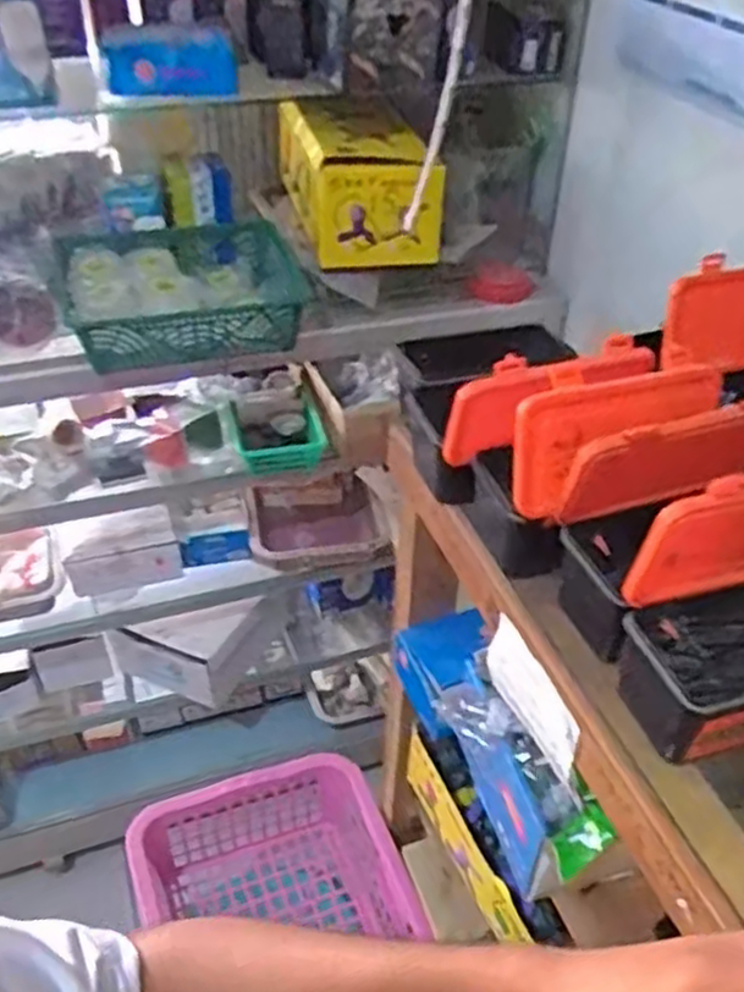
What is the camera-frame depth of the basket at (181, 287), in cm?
111.4
